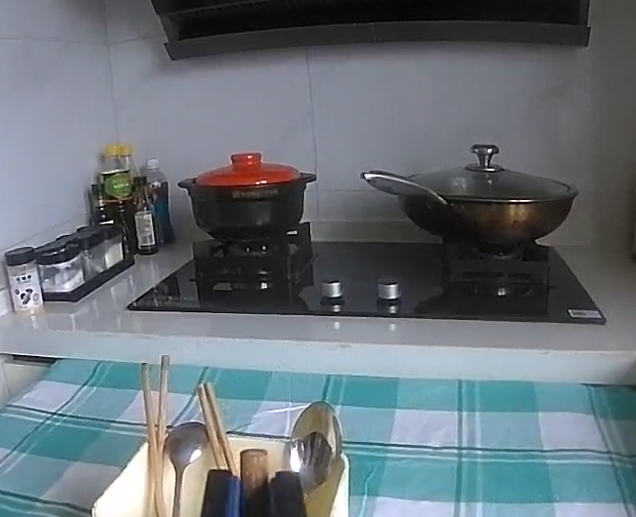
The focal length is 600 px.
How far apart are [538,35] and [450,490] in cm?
91.6

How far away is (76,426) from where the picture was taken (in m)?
0.698

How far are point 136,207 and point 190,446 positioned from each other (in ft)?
3.093

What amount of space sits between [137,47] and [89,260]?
566 millimetres

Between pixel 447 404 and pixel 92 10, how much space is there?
1.155 meters

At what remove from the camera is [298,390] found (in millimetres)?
767

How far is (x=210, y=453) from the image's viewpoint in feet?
1.468

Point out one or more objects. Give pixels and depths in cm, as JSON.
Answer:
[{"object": "wok", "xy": [485, 204], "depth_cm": 88.3}, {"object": "red-lidded pot", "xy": [249, 200], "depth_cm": 102.3}, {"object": "stove", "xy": [355, 287], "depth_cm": 100.1}]

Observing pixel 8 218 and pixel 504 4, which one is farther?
pixel 504 4

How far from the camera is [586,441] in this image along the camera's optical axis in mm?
620

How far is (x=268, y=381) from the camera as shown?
78.8 cm

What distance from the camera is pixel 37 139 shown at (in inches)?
42.57

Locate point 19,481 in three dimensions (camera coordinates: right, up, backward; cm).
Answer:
(-33.2, -24.6, -57.9)

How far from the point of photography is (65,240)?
105.8 cm

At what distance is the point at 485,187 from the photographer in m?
0.928

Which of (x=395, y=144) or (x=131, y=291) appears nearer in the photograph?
(x=131, y=291)

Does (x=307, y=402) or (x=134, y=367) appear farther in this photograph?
(x=134, y=367)

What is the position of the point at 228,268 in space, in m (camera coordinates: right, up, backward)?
(-0.158, -0.018, -1.057)
